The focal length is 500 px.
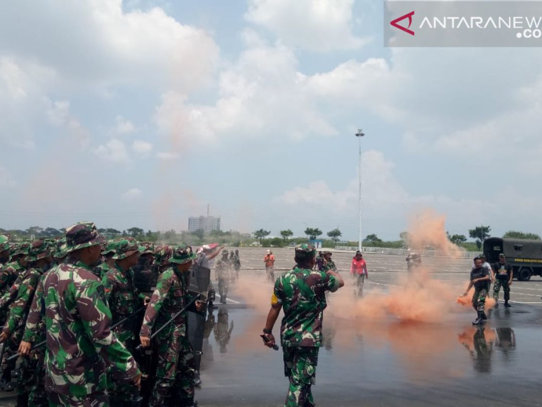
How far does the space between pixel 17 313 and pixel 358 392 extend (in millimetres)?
4446

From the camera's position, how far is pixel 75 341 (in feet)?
11.5

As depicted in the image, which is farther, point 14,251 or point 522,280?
point 522,280

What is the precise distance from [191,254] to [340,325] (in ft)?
24.9

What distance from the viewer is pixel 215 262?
1085 inches

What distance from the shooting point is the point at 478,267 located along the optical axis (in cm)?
1314

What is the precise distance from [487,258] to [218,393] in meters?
27.5

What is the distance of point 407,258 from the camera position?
17.6m

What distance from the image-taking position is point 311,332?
5072 millimetres

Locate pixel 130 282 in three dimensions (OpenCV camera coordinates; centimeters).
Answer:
(-168, 94, 596)

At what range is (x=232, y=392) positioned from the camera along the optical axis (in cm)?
675

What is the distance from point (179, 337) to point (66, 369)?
218 cm

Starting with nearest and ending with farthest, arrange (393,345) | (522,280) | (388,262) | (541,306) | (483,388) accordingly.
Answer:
(483,388), (393,345), (541,306), (522,280), (388,262)

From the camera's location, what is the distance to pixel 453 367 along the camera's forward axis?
830 centimetres

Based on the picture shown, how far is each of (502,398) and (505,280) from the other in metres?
10.7

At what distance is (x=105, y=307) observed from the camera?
11.5ft

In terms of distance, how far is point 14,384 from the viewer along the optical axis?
6901 mm

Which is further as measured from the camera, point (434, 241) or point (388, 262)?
point (388, 262)

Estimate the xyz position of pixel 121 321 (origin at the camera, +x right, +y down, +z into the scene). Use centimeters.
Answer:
(-164, 130, 545)

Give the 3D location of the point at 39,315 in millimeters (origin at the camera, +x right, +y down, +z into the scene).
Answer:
(-2034, 986, 4364)

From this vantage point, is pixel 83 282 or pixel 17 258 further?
pixel 17 258

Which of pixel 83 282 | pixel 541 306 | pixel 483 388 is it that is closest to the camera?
pixel 83 282

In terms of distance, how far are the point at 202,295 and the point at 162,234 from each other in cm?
1809
